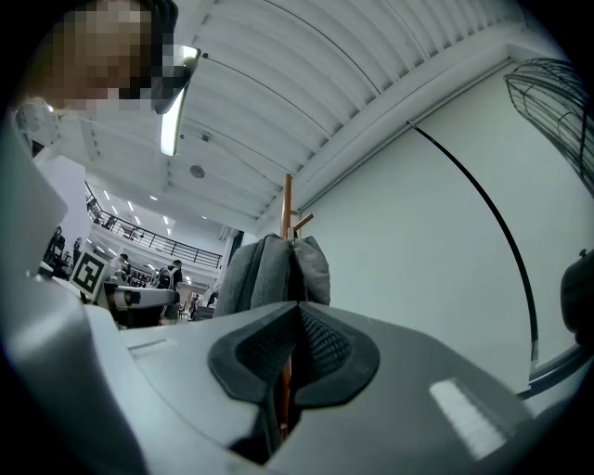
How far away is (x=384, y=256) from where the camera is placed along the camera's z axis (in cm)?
85.6

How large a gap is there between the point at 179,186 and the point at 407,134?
3.21 meters

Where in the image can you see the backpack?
(264, 270)

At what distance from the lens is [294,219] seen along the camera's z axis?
6.396 feet

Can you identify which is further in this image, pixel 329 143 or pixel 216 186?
pixel 216 186

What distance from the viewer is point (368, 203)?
3.675 ft

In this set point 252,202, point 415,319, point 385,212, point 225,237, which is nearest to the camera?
point 415,319

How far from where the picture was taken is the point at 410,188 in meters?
0.83

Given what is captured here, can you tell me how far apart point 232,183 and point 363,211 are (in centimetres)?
188.7

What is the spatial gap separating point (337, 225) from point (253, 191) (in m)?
1.49

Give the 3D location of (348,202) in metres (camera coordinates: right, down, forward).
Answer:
(0.498, -0.323, 1.319)

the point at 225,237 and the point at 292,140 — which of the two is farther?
the point at 225,237

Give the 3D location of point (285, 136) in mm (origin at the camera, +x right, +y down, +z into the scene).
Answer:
(-146, -1144, 1428)

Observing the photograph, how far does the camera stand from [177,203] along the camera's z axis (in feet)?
6.47

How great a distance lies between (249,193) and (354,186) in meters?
1.62

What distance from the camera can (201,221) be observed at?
218.86 inches

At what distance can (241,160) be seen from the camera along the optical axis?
5.447ft

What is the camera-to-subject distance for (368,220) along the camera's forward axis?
3.504 feet
